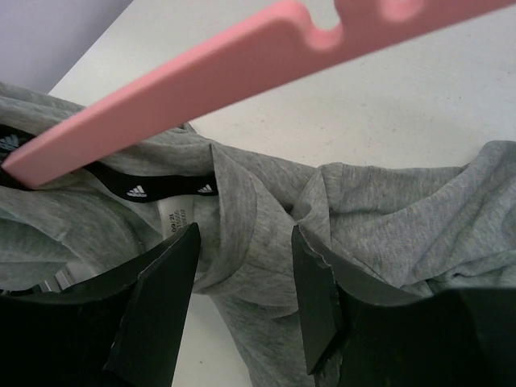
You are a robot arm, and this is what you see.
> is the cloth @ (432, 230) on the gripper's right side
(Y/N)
Y
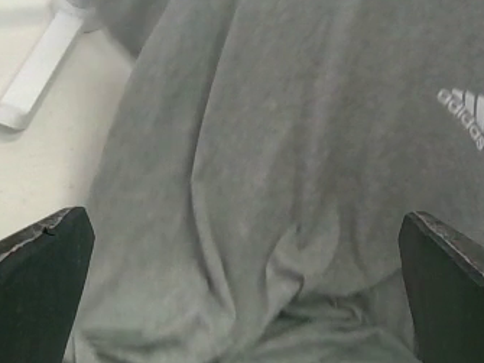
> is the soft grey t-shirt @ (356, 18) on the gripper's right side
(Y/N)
Y
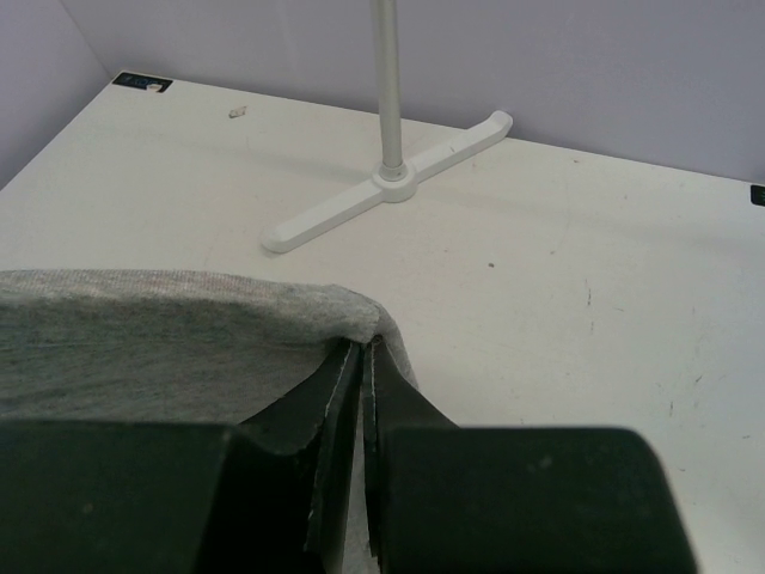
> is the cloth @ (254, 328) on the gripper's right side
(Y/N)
N
